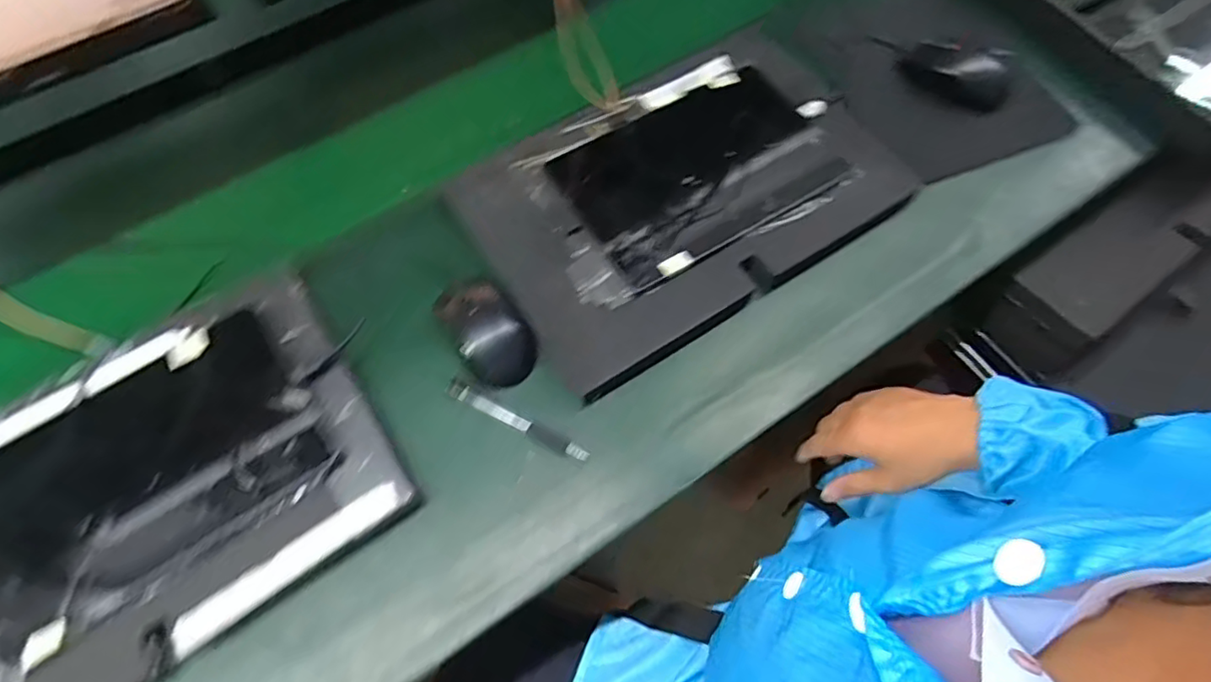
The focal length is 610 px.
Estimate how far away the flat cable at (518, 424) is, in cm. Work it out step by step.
Edges: (449, 384), (588, 459)
Physical size ~ 13.4 cm
Size in pixels = sqrt((588 - 449)**2 + (459 - 384)**2) = 158 px
Distance = focal length * physical size / size in pixels = 610 * 13.4 / 158 = 51.7 cm
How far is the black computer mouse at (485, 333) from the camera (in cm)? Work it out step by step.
Edges: (458, 283), (517, 384)
Physical size ~ 10.3 cm
Size in pixels = sqrt((517 - 458)**2 + (384 - 283)**2) = 117 px
Distance = focal length * physical size / size in pixels = 610 * 10.3 / 117 = 53.7 cm
